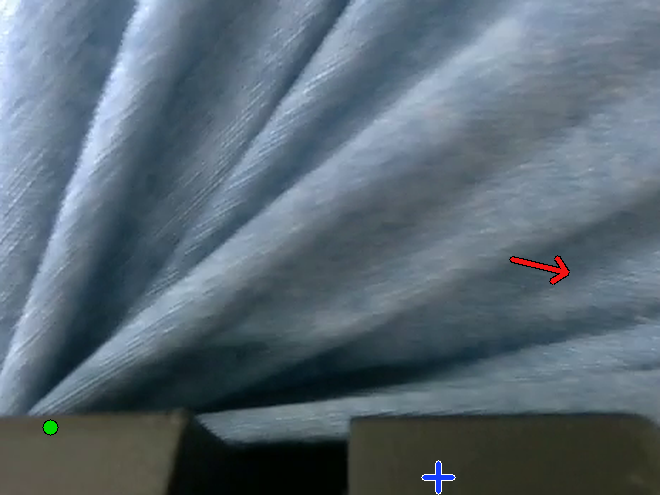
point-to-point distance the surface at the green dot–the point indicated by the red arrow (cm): 6.6
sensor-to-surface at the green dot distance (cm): 3.4
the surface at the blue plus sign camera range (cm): 3.1
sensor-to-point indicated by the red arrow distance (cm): 7.7
